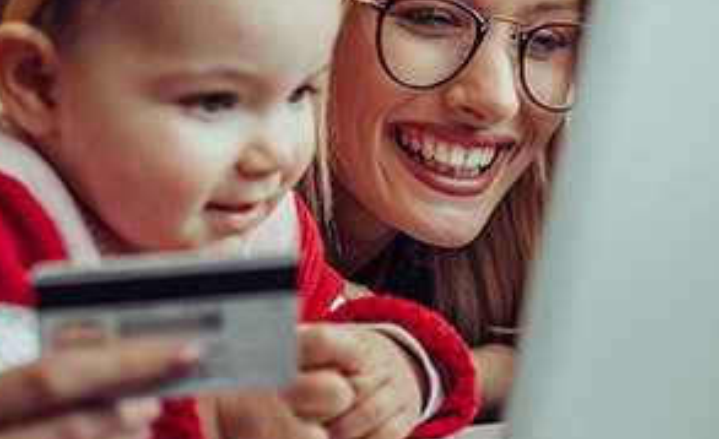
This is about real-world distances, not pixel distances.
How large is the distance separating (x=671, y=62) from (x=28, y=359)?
1.14ft

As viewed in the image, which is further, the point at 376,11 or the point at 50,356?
the point at 376,11

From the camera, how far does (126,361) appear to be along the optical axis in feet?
1.83

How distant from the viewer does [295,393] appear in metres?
0.76

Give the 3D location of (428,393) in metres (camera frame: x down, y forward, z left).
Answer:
(0.11, 0.90, -0.04)

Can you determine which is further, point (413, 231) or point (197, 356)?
point (413, 231)

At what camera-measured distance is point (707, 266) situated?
573mm

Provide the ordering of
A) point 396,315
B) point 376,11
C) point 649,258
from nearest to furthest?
point 649,258, point 396,315, point 376,11

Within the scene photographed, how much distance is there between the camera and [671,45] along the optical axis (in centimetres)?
53

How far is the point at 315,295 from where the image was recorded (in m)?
1.03

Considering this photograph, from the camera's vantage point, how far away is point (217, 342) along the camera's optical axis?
22.9 inches

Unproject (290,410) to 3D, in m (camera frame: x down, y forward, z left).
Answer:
(0.10, 0.75, 0.04)

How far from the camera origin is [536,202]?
1308mm

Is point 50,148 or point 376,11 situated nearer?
point 50,148

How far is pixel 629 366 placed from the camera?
567mm

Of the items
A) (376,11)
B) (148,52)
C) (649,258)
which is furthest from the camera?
(376,11)

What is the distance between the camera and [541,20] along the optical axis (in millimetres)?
1162

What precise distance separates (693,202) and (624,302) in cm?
5

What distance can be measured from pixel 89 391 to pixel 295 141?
0.90ft

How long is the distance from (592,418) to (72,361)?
21cm

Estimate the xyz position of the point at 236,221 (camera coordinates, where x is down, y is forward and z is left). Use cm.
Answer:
(0, 80, 7)

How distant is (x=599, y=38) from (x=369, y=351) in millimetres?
360

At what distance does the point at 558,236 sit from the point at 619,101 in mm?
58
